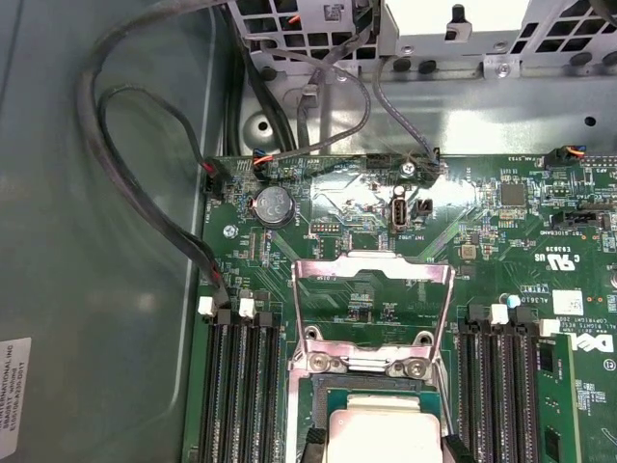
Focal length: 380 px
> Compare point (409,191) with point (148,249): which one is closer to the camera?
point (148,249)
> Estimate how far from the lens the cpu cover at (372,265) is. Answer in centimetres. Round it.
15
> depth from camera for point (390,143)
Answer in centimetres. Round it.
22
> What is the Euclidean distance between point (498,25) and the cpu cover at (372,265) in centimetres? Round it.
9
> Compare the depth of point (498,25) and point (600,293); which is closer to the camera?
point (498,25)
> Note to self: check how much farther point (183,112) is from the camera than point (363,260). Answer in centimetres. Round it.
5
